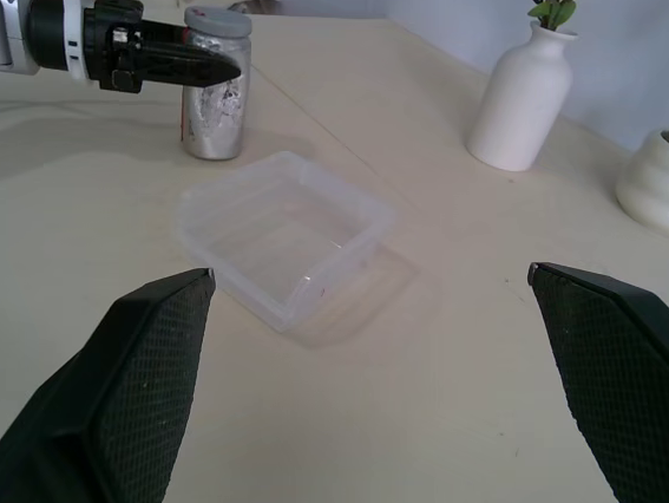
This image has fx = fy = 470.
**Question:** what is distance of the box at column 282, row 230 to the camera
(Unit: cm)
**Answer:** 35.0 cm.

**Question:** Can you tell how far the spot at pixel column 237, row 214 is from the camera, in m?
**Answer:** 0.357 m.

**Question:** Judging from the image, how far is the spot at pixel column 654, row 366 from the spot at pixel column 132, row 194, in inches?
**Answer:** 13.8 in.

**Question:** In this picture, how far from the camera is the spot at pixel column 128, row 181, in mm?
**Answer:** 358 mm.

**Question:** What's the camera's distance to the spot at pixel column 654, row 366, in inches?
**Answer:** 2.6 in.

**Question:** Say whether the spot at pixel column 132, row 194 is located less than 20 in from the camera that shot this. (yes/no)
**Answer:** Yes.

